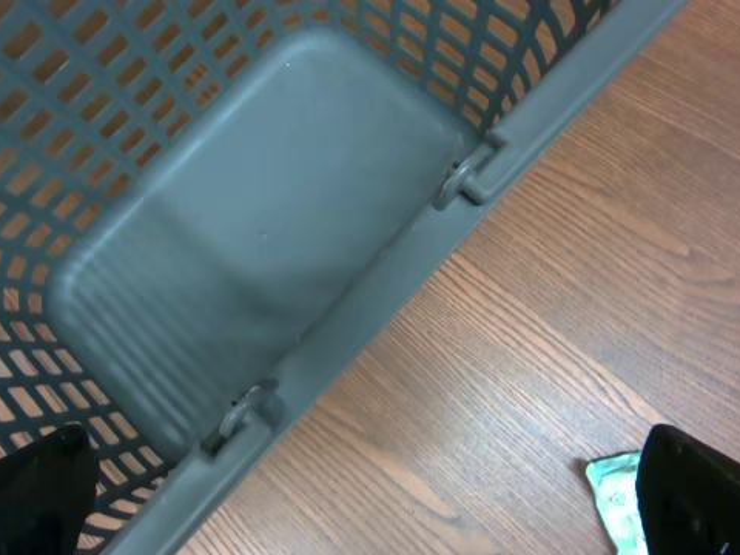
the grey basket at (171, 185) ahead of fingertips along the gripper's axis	36.9 centimeters
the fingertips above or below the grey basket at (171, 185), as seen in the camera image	below
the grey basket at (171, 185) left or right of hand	left
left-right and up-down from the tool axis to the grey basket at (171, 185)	15.5 centimeters to the left, 4.9 centimeters down
